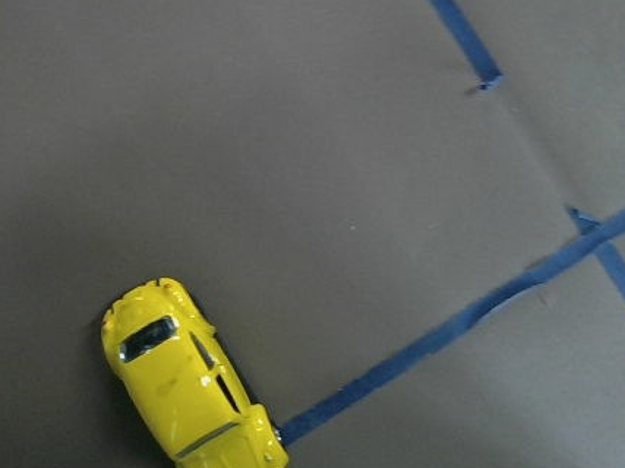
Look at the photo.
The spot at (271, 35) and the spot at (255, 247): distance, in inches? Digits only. 3.8
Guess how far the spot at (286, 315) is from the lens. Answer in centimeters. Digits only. 30.7
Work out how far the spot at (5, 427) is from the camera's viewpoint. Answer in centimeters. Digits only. 30.3
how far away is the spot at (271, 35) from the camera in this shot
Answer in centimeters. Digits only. 30.0
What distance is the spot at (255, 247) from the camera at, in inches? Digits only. 12.0
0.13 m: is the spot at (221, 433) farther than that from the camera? Yes.
